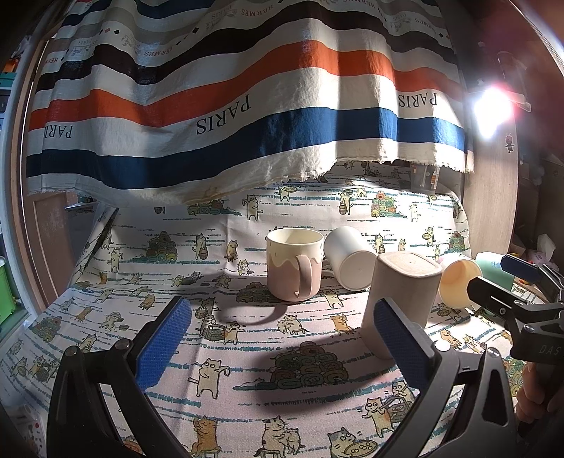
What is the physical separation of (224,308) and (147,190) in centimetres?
24.2

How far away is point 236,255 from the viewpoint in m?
0.417

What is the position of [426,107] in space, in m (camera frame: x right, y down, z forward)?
(0.341, -0.301, 0.356)

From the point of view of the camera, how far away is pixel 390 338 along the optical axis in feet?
0.281

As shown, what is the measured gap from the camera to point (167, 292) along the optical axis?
0.314 m

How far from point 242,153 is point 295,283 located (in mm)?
207

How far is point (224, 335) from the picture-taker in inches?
9.04

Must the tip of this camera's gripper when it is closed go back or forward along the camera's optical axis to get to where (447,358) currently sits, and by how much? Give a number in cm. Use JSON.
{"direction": "back", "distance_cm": 7.9}

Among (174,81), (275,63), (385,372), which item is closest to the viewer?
(385,372)

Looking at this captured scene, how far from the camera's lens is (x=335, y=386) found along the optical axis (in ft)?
0.526

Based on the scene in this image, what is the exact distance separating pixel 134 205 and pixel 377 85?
0.514 meters

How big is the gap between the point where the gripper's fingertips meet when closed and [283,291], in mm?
167

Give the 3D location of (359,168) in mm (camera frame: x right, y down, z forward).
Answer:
(228, -193, 580)

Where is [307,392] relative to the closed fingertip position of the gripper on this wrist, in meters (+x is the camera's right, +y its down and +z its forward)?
(0.024, 0.106, 0.026)

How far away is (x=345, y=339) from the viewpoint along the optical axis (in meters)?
0.224

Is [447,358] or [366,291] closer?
[447,358]

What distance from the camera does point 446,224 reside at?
48.0cm

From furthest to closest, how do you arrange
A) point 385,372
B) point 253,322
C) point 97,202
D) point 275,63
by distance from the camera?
point 97,202, point 275,63, point 253,322, point 385,372

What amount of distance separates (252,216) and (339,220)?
181mm

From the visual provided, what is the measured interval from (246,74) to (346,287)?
414mm

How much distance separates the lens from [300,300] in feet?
0.976

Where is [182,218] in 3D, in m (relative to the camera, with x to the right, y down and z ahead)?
(-0.200, -0.034, 0.405)

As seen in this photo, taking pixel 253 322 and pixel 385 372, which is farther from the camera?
pixel 253 322

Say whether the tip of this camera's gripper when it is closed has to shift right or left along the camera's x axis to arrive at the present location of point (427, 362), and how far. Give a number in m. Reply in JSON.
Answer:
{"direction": "right", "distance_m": 0.053}

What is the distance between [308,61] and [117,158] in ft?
1.220

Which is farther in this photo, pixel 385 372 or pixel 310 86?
pixel 310 86

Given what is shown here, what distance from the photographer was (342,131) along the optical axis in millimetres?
375
